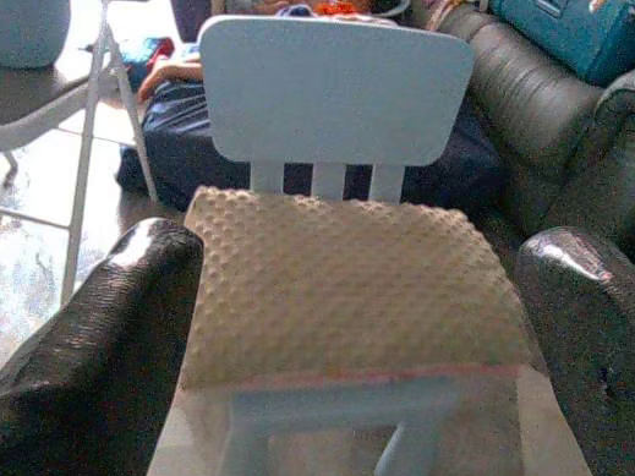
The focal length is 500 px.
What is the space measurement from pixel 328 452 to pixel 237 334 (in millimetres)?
431

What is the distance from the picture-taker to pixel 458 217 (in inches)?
29.79

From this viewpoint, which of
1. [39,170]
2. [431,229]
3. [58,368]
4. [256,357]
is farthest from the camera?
[39,170]

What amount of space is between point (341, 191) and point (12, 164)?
3.352 ft

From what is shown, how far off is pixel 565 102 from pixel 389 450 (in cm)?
81.4

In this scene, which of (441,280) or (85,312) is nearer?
(85,312)

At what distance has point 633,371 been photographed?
0.216ft

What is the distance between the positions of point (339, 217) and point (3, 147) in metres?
0.531

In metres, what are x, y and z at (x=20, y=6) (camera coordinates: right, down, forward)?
(-0.501, -0.390, 0.838)

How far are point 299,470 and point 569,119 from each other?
876 millimetres

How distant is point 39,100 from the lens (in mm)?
829

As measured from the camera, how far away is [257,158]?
68.1cm

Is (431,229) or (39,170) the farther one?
(39,170)

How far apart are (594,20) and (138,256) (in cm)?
125.7

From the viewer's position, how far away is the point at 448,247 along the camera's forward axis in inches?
26.34

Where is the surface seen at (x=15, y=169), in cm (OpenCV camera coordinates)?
(-79.0, -17.9, 131.1)

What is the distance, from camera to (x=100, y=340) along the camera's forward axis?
2.53 inches

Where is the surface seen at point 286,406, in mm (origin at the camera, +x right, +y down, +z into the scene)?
(-35, 195, 582)

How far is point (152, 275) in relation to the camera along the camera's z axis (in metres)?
0.079

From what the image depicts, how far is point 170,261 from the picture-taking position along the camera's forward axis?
8.7 cm

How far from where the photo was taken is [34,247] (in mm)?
1112

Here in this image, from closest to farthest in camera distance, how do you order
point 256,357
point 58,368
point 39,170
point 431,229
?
point 58,368 → point 256,357 → point 431,229 → point 39,170
